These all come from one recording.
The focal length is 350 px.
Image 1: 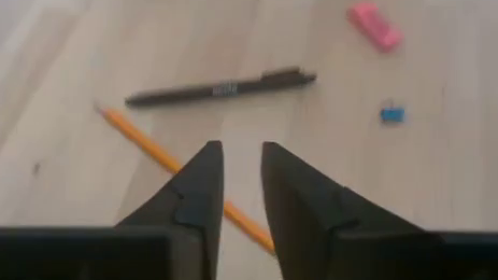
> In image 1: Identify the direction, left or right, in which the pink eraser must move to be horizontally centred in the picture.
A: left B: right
A
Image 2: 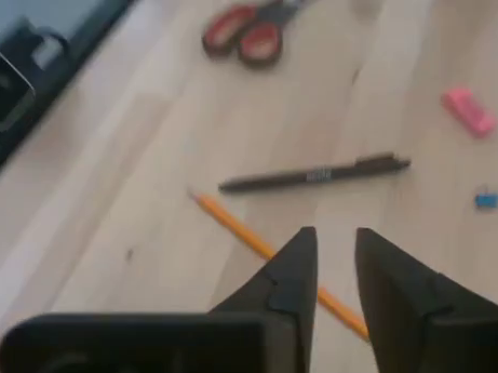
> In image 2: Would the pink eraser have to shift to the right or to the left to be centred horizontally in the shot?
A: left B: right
A
